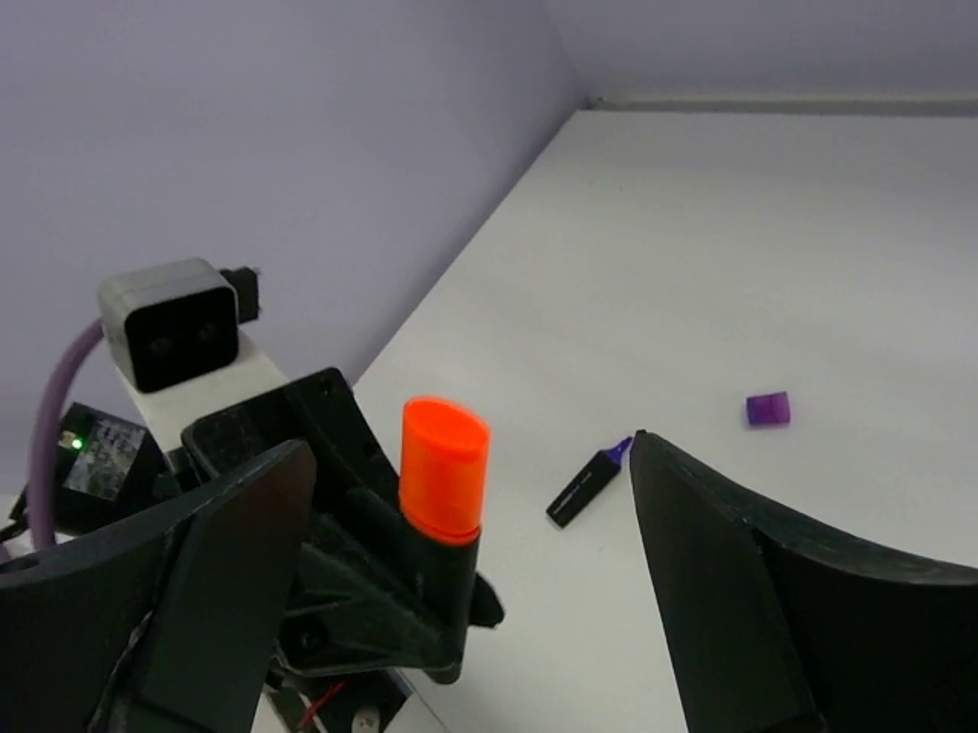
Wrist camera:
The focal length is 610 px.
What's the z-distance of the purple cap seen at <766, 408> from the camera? The camera is 471 millimeters from the purple cap seen at <766, 408>.
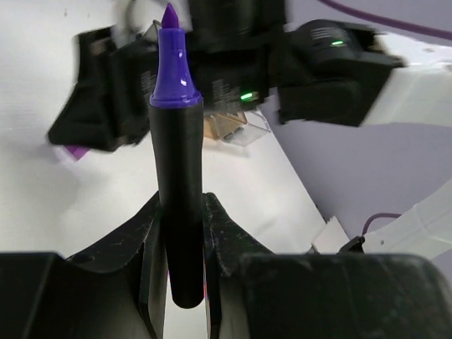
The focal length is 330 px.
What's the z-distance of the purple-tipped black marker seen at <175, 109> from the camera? The camera is 88 millimeters from the purple-tipped black marker seen at <175, 109>.
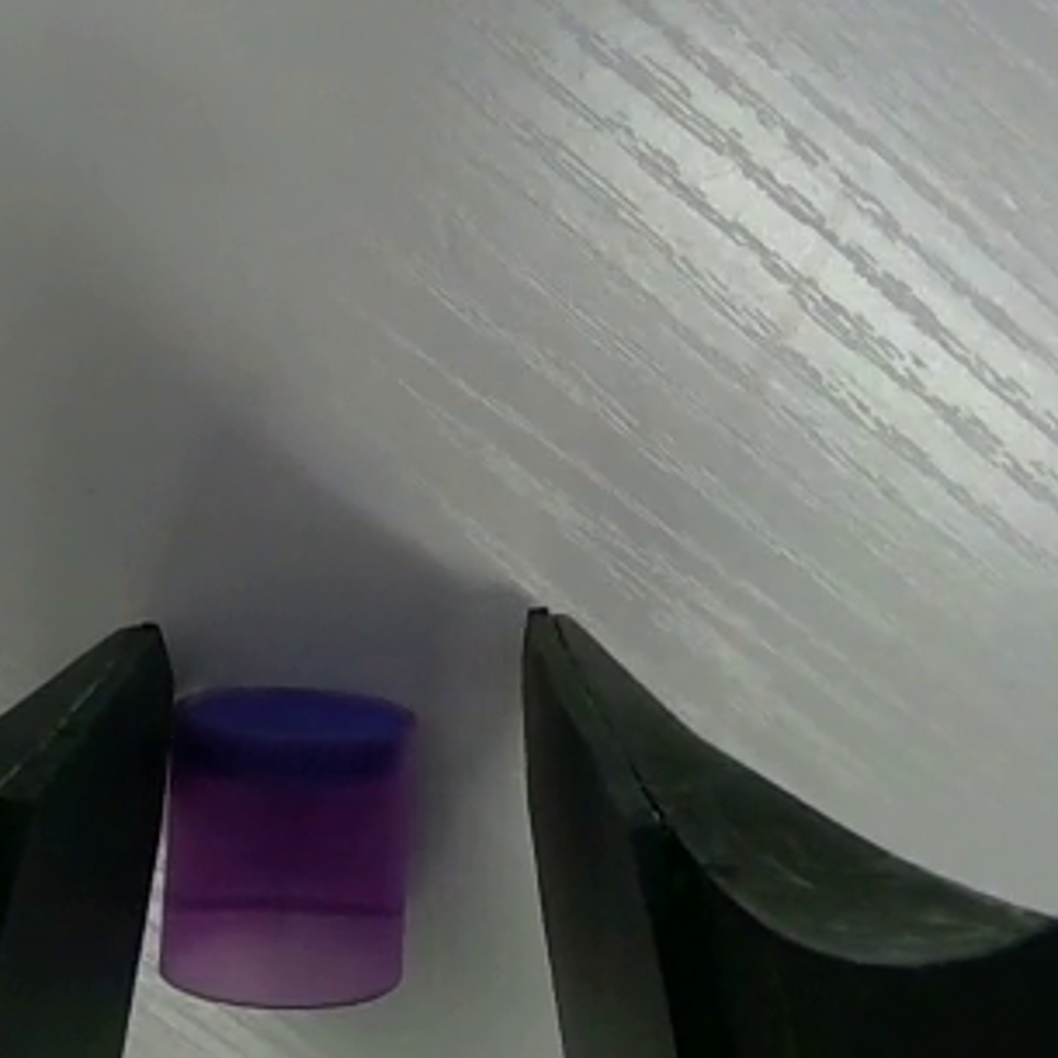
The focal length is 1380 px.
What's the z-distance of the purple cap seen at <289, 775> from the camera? The camera is 137 millimeters from the purple cap seen at <289, 775>.
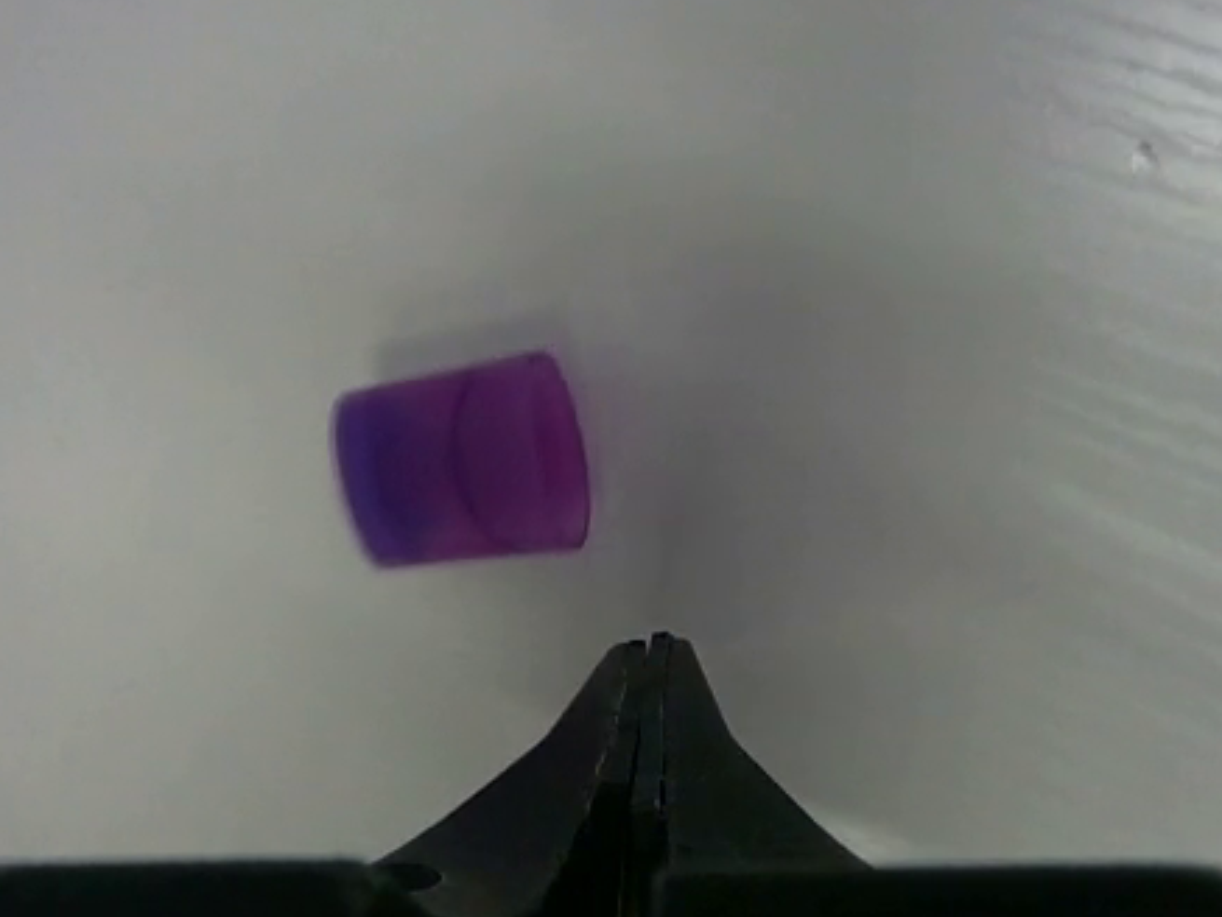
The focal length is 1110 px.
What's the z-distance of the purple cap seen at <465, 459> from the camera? The camera is 143 millimeters from the purple cap seen at <465, 459>.
